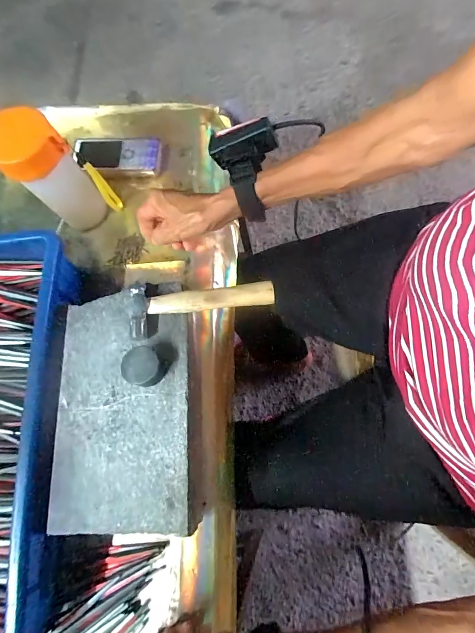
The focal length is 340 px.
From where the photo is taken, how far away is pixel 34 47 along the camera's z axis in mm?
1285

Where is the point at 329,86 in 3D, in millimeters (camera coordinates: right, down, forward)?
(304, -744, 1136)

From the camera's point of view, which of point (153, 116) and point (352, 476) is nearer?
point (352, 476)

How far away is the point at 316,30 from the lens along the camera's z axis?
3.944 ft

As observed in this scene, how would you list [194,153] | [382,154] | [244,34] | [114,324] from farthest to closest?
[244,34] > [194,153] > [114,324] > [382,154]

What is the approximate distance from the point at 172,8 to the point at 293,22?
1.530 ft

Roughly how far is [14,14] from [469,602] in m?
1.93

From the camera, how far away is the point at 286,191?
0.36m

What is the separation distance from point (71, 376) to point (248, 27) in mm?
1428

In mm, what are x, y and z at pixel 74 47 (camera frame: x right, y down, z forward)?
(-564, -935, 1298)

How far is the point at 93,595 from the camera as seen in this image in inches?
12.45

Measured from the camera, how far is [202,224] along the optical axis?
1.240 feet

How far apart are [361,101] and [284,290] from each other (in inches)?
37.64

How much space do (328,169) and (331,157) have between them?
0.44 inches

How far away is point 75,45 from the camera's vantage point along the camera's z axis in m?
1.30

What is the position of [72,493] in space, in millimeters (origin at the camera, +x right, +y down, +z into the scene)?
(-154, 167, 317)

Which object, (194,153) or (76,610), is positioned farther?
(194,153)

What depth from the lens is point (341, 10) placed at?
1216 millimetres

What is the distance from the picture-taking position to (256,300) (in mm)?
347

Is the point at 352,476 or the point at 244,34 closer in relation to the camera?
the point at 352,476

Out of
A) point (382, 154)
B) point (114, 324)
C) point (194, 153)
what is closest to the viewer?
point (382, 154)

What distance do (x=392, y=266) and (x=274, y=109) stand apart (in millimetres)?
937

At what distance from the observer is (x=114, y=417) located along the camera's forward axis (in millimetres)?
335
